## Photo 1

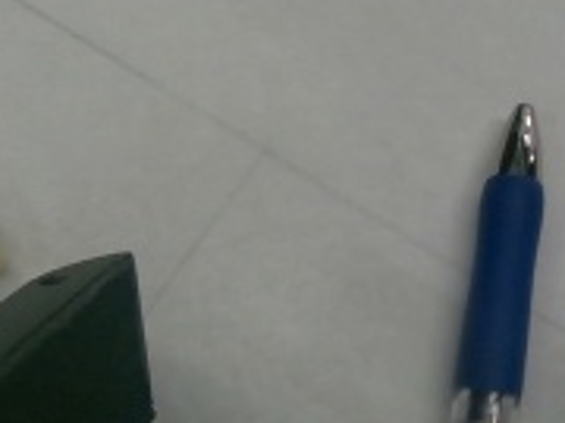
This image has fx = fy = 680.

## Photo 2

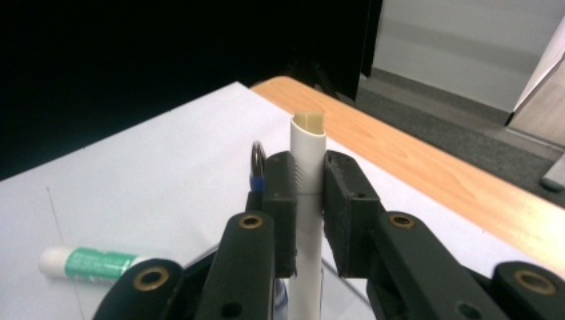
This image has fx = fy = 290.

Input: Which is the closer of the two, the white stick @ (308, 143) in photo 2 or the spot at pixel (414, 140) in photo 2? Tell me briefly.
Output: The white stick @ (308, 143) in photo 2 sits closer.
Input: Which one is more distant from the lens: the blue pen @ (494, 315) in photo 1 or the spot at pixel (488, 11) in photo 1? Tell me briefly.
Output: The spot at pixel (488, 11) in photo 1 is the farther one.
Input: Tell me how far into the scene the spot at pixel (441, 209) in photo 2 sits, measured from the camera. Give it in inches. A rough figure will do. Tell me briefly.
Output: Somewhere near 11 inches.
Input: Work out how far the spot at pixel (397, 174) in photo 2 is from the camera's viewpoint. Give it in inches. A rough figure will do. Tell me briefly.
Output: Depth: 13 inches.
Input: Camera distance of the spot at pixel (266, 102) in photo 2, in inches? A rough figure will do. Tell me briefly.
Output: Somewhere near 17 inches.
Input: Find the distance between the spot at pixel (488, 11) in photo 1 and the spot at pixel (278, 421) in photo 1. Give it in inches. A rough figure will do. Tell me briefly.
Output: Straight line: 4 inches.
